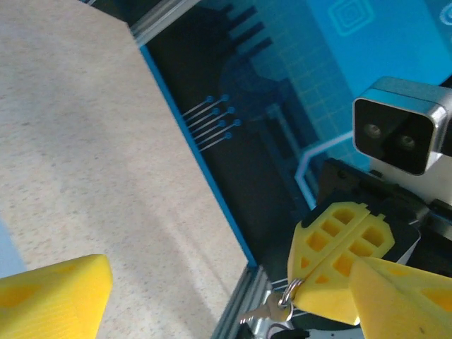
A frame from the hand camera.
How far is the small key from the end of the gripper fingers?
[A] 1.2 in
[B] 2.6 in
[B]
